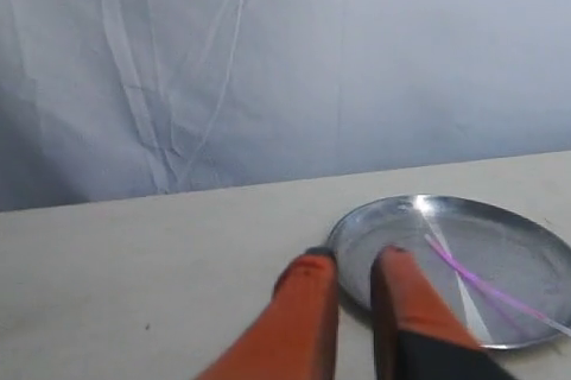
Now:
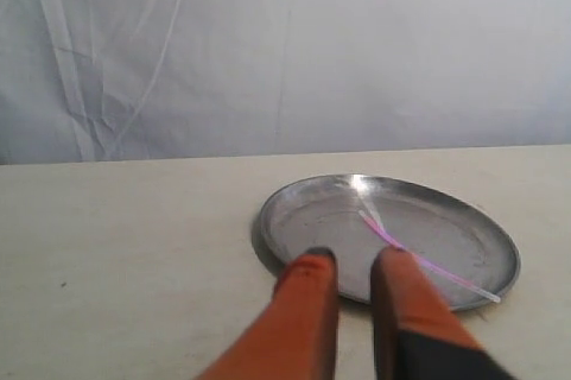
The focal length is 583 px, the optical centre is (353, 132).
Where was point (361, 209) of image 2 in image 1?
[426, 233]
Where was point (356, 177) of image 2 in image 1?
[420, 197]
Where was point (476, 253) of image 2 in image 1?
[547, 277]
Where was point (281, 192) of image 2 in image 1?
[347, 218]
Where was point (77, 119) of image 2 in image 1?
[149, 150]
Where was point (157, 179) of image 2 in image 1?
[226, 211]
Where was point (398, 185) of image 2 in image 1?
[462, 204]
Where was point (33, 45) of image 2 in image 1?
[105, 85]
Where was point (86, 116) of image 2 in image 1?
[157, 148]
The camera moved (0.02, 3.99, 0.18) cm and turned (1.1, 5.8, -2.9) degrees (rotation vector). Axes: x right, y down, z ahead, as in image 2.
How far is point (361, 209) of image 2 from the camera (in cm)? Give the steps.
In image 1: (426, 233)
Lens distortion: small
Corrected for the turn = (426, 233) rotated by (-1.1, -5.8, 2.9) degrees = (361, 246)
Disparity in y = 246 - 209 = 37 px
Pixels from centre = 246 - 132 = 114 px
Depth = (focal length · move down - pixels from centre · move ahead) / disparity = (583 · 3.99 - 114 · 0.18) / 37 = (2326.17 - 20.52) / 37 = 2305.65 / 37 = 62.3 cm
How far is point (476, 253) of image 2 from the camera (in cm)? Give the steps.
In image 1: (547, 277)
Lens distortion: small
Corrected for the turn = (547, 277) rotated by (-1.1, -5.8, 2.9) degrees = (477, 293)
Disparity in y = 293 - 253 = 40 px
Pixels from centre = 293 - 132 = 161 px
Depth = (focal length · move down - pixels from centre · move ahead) / disparity = (583 · 3.99 - 161 · 0.18) / 40 = (2326.17 - 28.98) / 40 = 2297.19 / 40 = 57.4 cm
